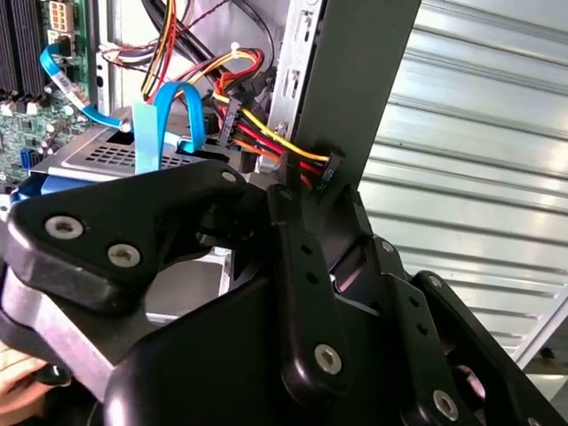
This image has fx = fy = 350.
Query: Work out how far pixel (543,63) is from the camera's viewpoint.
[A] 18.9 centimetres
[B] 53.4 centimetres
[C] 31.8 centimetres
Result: [C] 31.8 centimetres
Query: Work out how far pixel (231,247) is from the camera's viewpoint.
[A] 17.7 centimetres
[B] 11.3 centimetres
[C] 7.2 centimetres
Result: [B] 11.3 centimetres
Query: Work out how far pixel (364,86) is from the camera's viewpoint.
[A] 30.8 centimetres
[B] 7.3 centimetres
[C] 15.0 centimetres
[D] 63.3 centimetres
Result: [C] 15.0 centimetres
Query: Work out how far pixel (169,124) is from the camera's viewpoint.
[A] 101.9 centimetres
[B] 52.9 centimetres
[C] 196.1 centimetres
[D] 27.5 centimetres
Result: [D] 27.5 centimetres
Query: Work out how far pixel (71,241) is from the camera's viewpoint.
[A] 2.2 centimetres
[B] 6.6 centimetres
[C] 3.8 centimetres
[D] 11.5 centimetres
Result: [B] 6.6 centimetres
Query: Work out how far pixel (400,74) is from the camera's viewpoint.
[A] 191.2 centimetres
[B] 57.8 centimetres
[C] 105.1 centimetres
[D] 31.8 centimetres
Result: [D] 31.8 centimetres
